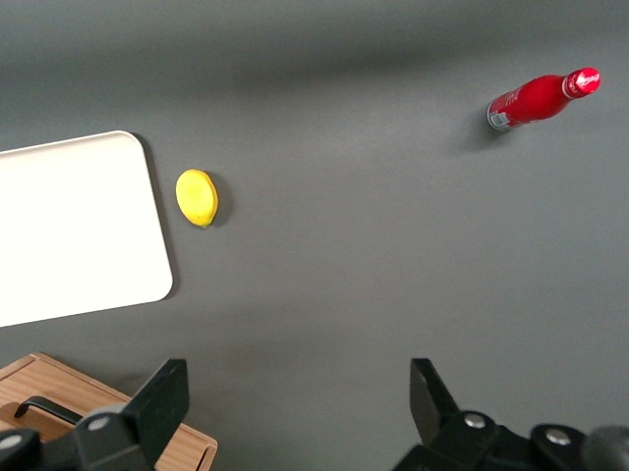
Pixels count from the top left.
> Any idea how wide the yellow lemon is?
5.5 cm
